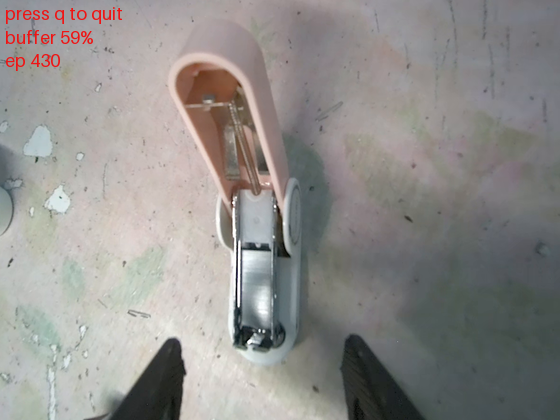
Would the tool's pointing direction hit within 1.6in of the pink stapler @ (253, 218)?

Yes

